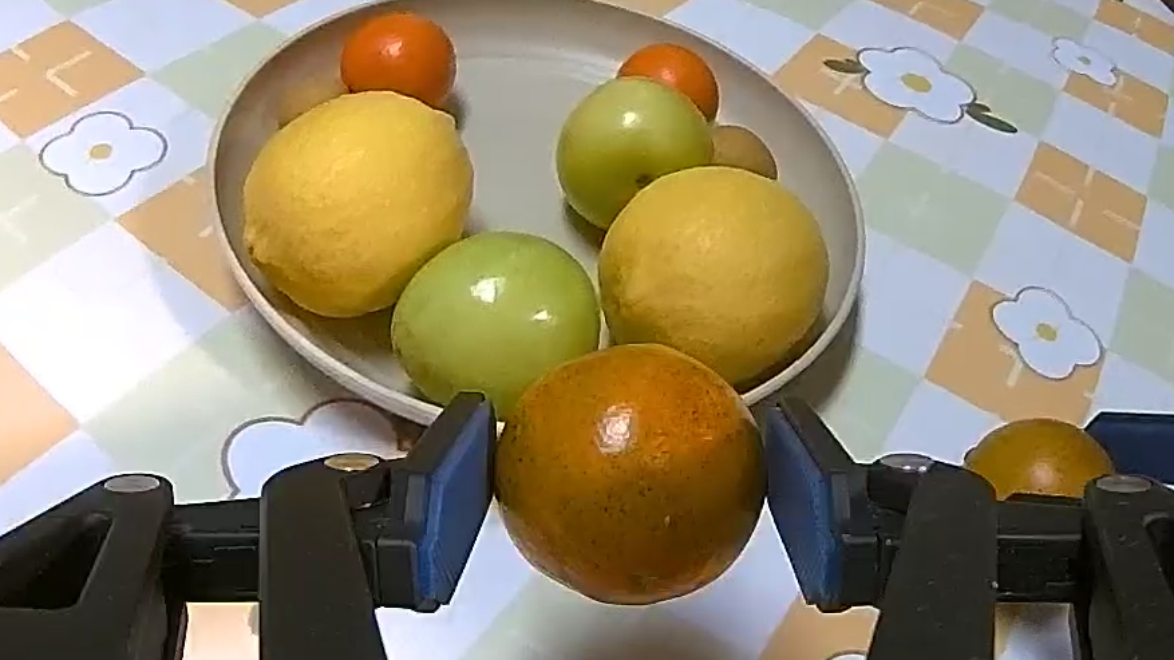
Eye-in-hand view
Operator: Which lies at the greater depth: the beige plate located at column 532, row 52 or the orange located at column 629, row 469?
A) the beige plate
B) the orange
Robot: A
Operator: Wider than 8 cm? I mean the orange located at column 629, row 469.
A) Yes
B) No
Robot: B
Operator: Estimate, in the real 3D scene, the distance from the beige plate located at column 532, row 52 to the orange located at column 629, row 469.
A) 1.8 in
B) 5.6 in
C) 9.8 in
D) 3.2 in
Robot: C
